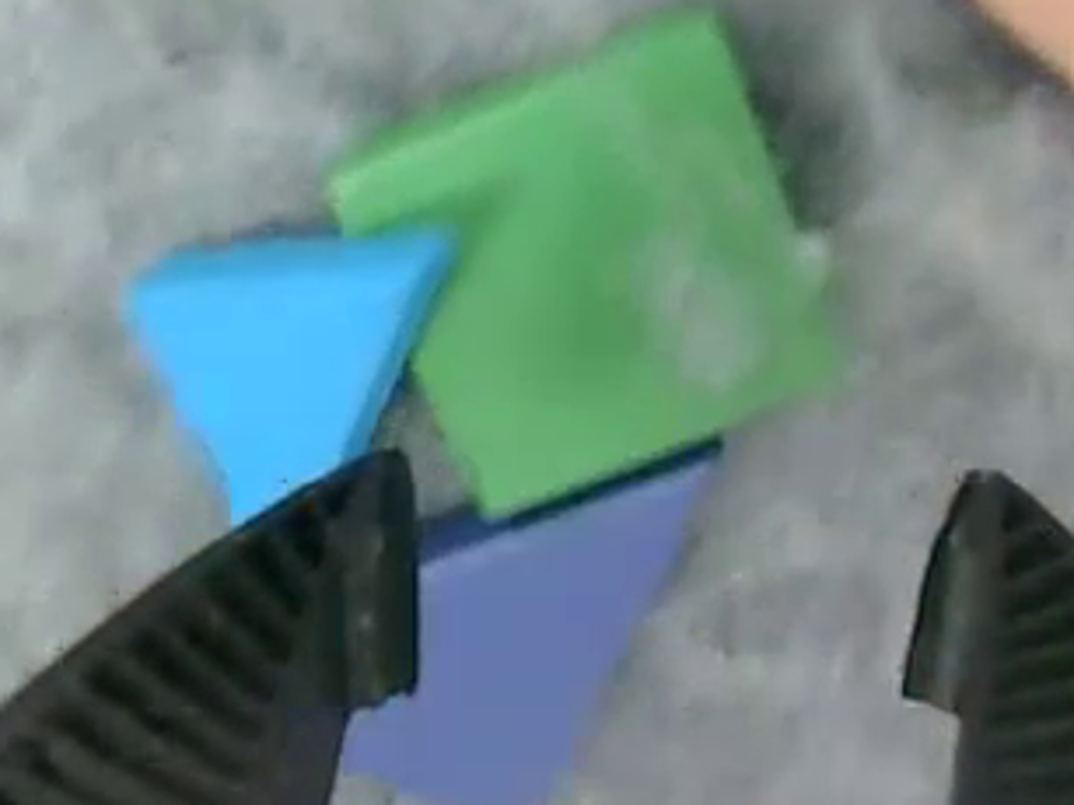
**If a caption for this image read 'the green square is on the right, the light blue triangle is on the left', would the caption contain an error?**
No

**Suppose the green square is rotated so it points at the light blue triangle. Does it then point left or right in the camera's view?**
Left

